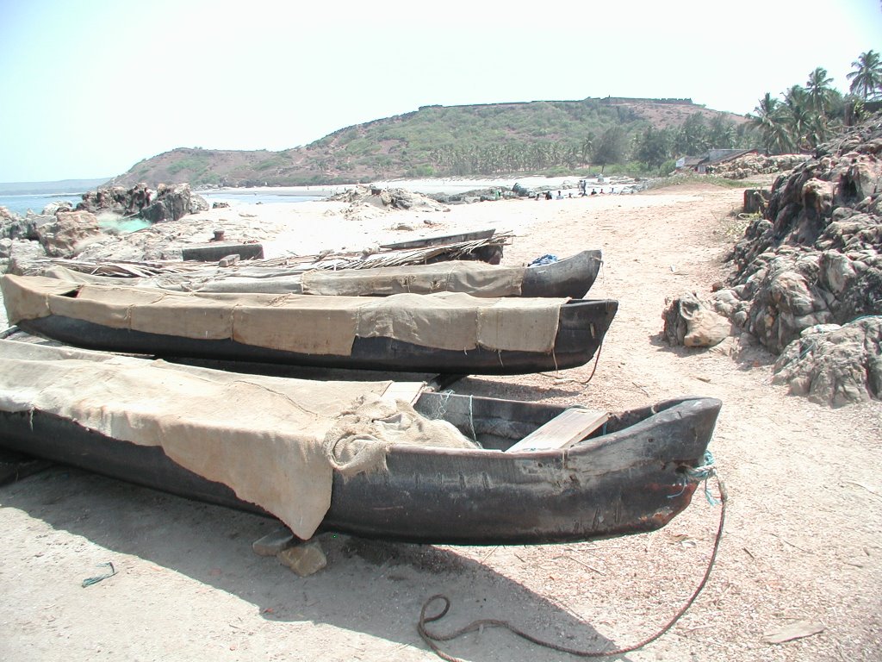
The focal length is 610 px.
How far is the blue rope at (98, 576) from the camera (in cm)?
373.8
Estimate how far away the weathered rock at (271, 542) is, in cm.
373.6
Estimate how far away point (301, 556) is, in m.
3.670
